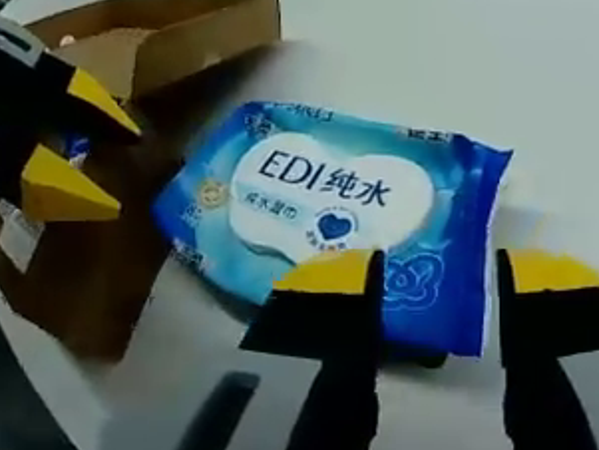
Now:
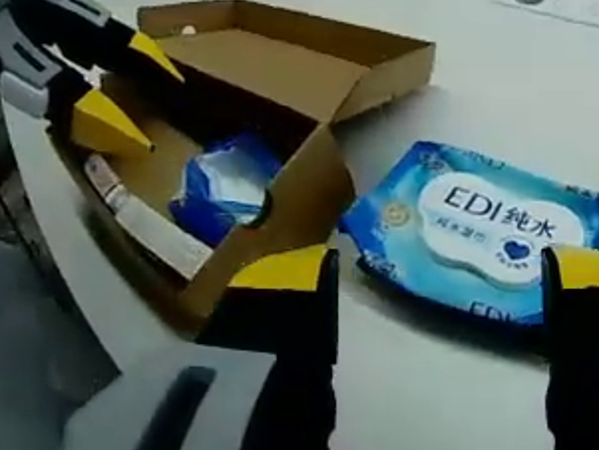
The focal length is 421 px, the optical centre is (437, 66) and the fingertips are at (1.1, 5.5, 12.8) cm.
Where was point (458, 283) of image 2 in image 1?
[264, 273]
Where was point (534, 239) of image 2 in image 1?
[358, 210]
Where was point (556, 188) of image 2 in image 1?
[394, 135]
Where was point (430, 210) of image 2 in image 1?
[242, 184]
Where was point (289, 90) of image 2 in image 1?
[115, 74]
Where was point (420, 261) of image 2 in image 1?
[231, 249]
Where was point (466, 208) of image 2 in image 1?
[282, 176]
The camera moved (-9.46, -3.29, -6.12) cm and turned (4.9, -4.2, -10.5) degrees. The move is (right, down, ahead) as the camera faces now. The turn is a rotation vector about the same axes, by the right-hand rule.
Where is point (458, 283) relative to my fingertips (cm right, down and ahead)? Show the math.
Same point in image 1: (264, 273)
Lens distortion: too large to triangulate
Depth by eye ≈ 21.9 cm
Right of the camera ≈ 1.2 cm
Down from the camera ≈ 12.6 cm
Offset = (right, down, depth) - fingertips = (1.2, 12.6, 21.9) - (1.1, 5.5, 12.8) = (0.1, 7.1, 9.1) cm
Would the fingertips close on that exact spot? no
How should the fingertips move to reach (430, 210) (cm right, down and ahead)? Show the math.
Same point in image 1: (242, 184)
Lens distortion: too large to triangulate
Depth by eye ≈ 26.2 cm
Right of the camera ≈ -0.4 cm
Down from the camera ≈ 9.4 cm
Offset = (right, down, depth) - fingertips = (-0.4, 9.4, 26.2) - (1.1, 5.5, 12.8) = (-1.5, 3.9, 13.4) cm
Would the fingertips close on that exact spot? no
